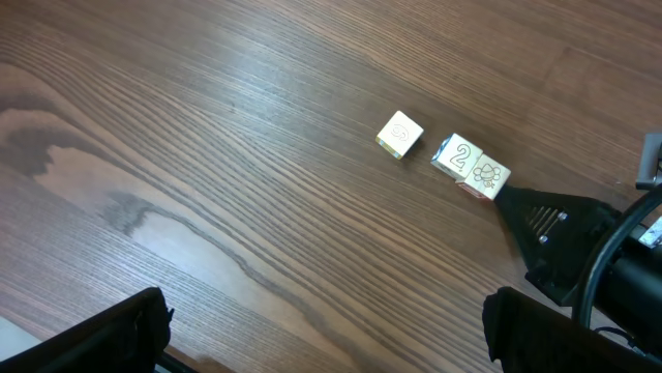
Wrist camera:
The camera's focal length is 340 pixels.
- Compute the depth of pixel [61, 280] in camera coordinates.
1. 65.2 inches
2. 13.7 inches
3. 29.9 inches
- 2. 13.7 inches
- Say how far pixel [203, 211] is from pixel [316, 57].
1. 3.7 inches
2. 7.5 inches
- 2. 7.5 inches
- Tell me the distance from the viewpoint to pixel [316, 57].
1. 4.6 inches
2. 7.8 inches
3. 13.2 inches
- 3. 13.2 inches
